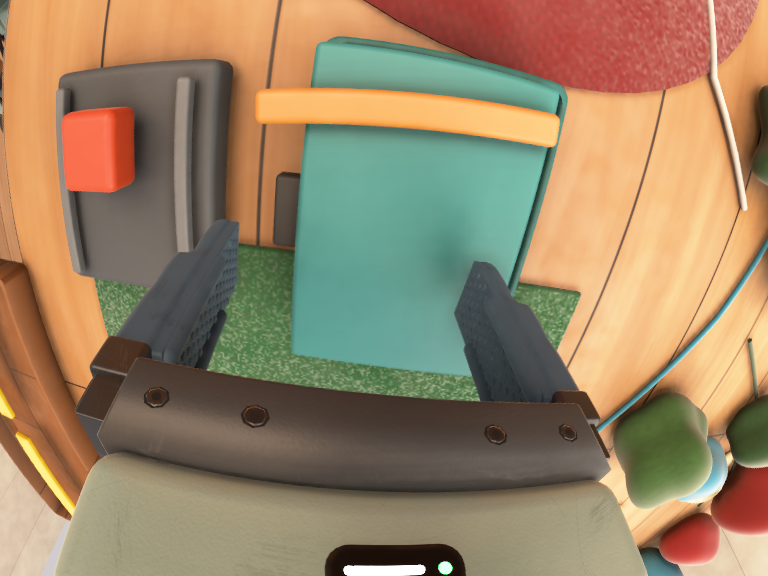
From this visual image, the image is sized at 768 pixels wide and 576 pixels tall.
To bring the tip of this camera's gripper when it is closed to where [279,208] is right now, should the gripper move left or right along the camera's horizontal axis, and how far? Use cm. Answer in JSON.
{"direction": "left", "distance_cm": 3.5}

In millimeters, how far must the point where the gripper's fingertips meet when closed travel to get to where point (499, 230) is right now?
66

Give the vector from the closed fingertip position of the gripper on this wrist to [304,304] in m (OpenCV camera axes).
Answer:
(-0.026, 0.015, 0.027)

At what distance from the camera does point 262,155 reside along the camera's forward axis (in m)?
0.201

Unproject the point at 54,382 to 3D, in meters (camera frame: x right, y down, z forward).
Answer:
(-0.331, 0.095, 0.271)

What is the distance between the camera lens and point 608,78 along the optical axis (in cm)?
17.2

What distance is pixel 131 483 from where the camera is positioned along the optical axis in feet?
0.131

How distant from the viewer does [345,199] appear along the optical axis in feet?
0.510

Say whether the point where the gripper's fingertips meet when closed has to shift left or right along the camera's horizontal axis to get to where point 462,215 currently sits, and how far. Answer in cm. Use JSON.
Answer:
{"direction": "right", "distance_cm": 4.6}

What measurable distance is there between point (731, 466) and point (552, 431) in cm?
73.8

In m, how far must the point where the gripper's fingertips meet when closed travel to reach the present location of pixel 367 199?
0.030

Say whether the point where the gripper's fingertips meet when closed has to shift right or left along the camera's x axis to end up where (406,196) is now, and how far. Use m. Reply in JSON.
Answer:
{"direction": "right", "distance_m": 0.021}

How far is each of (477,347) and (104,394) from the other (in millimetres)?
121

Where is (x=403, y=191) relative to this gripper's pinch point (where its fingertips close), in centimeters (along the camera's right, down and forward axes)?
(2.0, -3.3, 0.1)

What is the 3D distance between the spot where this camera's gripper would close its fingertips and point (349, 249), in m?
0.017

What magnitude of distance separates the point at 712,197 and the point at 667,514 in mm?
612

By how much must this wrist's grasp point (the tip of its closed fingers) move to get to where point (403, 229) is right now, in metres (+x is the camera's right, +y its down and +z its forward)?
(0.020, -0.018, 0.009)

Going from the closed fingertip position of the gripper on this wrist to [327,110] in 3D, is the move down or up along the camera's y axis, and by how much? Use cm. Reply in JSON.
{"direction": "up", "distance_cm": 5.9}

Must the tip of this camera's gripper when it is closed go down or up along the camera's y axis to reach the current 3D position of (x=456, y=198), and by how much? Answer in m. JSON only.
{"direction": "up", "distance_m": 0.030}

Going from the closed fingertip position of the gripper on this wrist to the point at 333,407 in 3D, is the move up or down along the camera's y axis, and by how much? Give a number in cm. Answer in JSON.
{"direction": "down", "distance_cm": 2.8}
